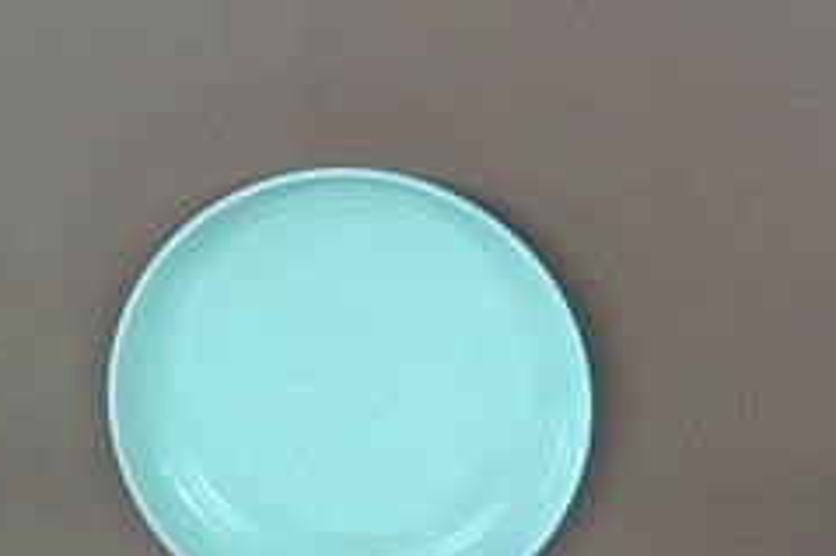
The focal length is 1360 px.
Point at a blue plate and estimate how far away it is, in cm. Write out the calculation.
Location: (351, 400)
Edges: (110, 400), (589, 400)
Span in the image = 589 - 110 = 479 px
Real span ≈ 19.8 cm
Depth = focal length * real span / span in the image = 1360 * 19.8 / 479 = 56.2 cm
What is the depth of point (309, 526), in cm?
58.7
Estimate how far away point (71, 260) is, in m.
0.575
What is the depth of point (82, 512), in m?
0.595
